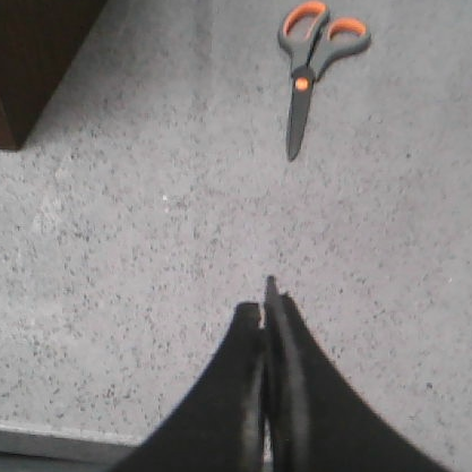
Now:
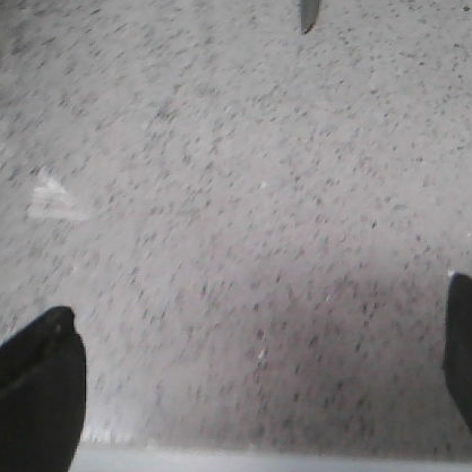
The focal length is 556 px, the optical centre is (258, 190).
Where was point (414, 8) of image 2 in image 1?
[369, 152]
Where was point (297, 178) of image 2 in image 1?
[281, 254]
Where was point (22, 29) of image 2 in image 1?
[80, 144]
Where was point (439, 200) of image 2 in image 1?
[392, 278]
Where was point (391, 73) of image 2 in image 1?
[353, 190]
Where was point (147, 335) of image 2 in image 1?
[155, 361]
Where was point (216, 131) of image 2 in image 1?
[221, 218]
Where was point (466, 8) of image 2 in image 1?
[407, 155]
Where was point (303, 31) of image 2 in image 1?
[289, 160]
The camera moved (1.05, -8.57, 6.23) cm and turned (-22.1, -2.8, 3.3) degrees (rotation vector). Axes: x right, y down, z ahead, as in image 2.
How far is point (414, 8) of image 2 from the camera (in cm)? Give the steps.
Same point in image 1: (369, 152)
Lens distortion: small
With the camera's turn undone = (369, 152) rotated by (22.1, 2.8, -3.3) degrees = (403, -92)
Parallax in y = -92 - 8 = -100 px
Pixels from centre = -92 - 190 = -282 px
Depth = (focal length × move down - pixels from centre × move ahead) / parallax = (556 × (-8.57) - (-282) × 6.23) / (-100) = (-4764.92 - (-1756.86)) / (-100) = -3008.06 / (-100) = 30.1 cm
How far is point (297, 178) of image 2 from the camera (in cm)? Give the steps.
Same point in image 1: (281, 254)
Lens distortion: small
With the camera's turn undone = (281, 254) rotated by (22.1, 2.8, -3.3) degrees = (307, 33)
Parallax in y = 33 - 178 = -145 px
Pixels from centre = 33 - 190 = -157 px
Depth = (focal length × move down - pixels from centre × move ahead) / parallax = (556 × (-8.57) - (-157) × 6.23) / (-145) = (-4764.92 - (-978.11)) / (-145) = -3786.81 / (-145) = 26.1 cm
